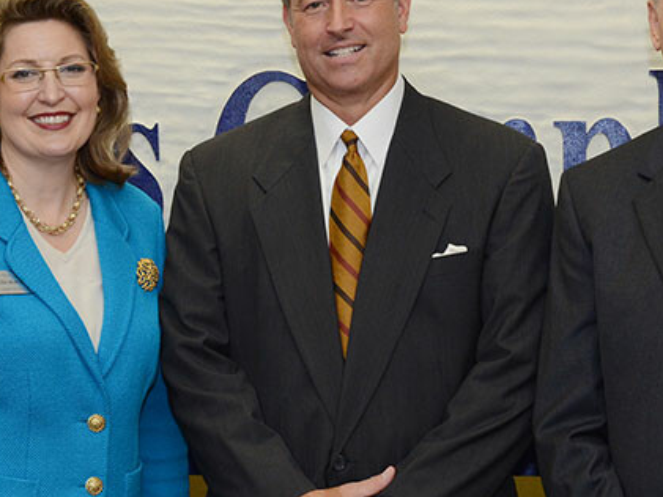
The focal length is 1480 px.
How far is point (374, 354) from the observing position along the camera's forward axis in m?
2.22

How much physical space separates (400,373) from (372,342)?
0.07 meters

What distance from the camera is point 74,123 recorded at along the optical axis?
7.24ft

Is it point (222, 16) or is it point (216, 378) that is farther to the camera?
point (222, 16)

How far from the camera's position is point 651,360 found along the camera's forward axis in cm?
208

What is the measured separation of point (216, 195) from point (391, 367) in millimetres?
398

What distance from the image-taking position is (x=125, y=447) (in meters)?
2.23

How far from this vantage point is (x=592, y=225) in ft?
7.12

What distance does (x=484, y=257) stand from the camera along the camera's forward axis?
227 centimetres

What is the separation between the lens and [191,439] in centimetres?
229

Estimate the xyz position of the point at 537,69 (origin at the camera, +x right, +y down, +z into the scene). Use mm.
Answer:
(419, -363, 3003)

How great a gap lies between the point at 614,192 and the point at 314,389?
0.53 meters

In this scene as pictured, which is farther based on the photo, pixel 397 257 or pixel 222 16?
pixel 222 16

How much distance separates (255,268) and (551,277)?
456 millimetres

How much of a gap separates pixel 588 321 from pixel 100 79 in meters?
0.83

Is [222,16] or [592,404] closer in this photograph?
[592,404]

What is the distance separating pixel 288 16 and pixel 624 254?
0.66m

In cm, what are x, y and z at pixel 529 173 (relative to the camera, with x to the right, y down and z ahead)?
(31, -12, 232)

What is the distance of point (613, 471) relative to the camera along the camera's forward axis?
6.94ft

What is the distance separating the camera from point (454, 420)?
2.20 m

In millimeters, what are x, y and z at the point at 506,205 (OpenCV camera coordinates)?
(269, -67, 2282)
